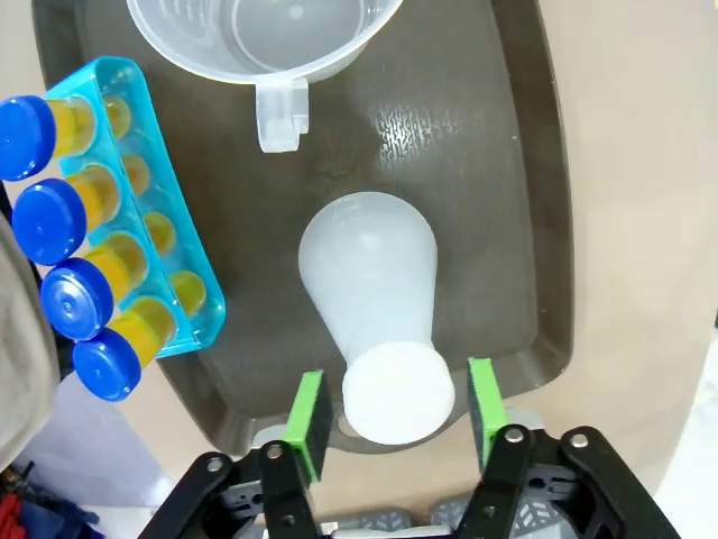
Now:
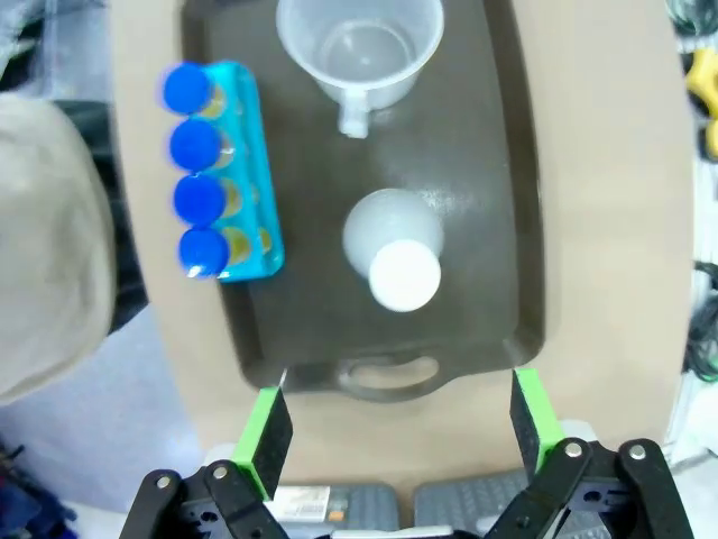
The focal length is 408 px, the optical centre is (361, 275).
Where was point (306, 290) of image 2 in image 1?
[267, 334]
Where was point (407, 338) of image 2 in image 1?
hidden
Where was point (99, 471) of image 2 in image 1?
[109, 471]
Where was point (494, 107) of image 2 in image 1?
[492, 56]
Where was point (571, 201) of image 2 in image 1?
[598, 174]
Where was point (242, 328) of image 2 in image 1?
[199, 391]
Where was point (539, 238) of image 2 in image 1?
[566, 236]
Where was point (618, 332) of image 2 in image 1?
[650, 318]
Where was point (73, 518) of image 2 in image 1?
[96, 520]
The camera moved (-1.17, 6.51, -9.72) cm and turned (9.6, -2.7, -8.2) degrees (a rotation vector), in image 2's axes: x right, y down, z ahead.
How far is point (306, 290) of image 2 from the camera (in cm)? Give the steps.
Same point in image 1: (267, 334)
Lens distortion: small
Corrected for the turn = (267, 334) rotated by (-9.6, 2.7, 8.2) degrees = (271, 392)
Shift in y = 392 − 290 = 102 px
Pixels from centre = 392 − 275 = 117 px
Depth = (focal length × move down − pixels from centre × move ahead) ÷ shift = (408 × 6.51 − 117 × (-9.72)) ÷ 102 = (2656.08 − (-1137.24)) ÷ 102 = 3793.32 ÷ 102 = 37.2 cm
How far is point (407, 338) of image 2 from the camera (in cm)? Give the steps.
Same point in image 1: hidden, so can't triangulate
Estimated depth ≈ 37.9 cm
